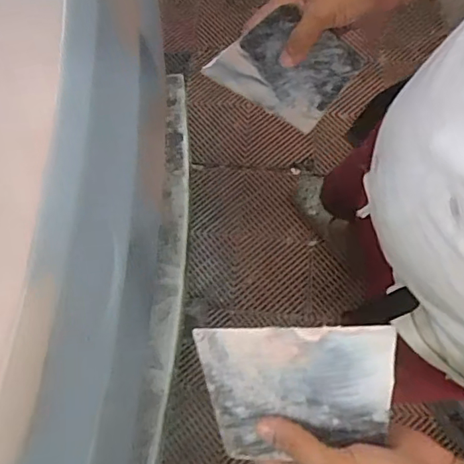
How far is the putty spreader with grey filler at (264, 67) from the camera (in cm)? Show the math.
Endpoints: (241, 36), (336, 100)
Real span ≈ 11.0 cm
Apparent span = √((336 - 241)² + (100 - 36)²) = 115 px
Focal length ≈ 510 px
Distance = focal length · real span / apparent span = 510 · 11.0 / 115 = 48.8 cm
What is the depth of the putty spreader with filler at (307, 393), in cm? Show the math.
Endpoints: (206, 387), (394, 384)
Real span ≈ 13.9 cm
Apparent span = √((394 - 206)² + (387 - 384)²) = 188 px
Distance = focal length · real span / apparent span = 510 · 13.9 / 188 = 37.7 cm
